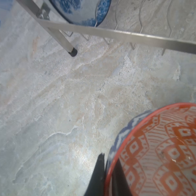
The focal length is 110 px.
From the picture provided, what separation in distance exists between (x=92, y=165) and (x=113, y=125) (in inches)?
2.60

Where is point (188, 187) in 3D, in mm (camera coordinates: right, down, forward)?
(89, 82, 100)

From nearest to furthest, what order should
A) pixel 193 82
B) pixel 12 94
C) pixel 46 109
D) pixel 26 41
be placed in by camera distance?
pixel 193 82 < pixel 46 109 < pixel 12 94 < pixel 26 41

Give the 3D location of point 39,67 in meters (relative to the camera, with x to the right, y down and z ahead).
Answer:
(-0.132, -0.065, 0.266)

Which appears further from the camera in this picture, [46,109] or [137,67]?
[46,109]

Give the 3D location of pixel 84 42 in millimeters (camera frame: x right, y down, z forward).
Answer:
(-28, -107, 228)

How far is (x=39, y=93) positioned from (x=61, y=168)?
0.491 feet

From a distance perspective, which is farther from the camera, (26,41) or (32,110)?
(26,41)

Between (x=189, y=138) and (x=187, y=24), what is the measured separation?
0.516 ft

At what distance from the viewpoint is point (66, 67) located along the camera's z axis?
23.3 cm

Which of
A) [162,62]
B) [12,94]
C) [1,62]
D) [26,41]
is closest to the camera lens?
[162,62]

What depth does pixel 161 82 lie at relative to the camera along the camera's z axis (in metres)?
0.15

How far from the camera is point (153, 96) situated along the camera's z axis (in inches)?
6.05

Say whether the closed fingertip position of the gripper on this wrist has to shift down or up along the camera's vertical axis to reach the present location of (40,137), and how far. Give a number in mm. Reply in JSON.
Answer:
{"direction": "down", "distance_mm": 21}

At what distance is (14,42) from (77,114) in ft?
0.95

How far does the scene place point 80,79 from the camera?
0.21 meters

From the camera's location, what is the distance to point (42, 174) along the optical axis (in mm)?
203

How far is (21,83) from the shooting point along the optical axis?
280mm

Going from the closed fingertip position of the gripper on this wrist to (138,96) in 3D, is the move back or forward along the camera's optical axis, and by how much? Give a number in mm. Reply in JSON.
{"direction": "forward", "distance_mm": 68}

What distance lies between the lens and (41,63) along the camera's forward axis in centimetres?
26.6

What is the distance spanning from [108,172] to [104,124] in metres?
0.11

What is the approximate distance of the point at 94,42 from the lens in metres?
0.22

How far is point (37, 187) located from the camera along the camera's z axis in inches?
7.96

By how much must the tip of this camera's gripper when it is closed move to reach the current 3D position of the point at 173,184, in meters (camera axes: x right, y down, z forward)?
(0.071, 0.033, 0.013)

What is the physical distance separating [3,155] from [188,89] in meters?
0.37

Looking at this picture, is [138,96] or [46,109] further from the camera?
[46,109]

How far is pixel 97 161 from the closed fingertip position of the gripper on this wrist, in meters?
0.01
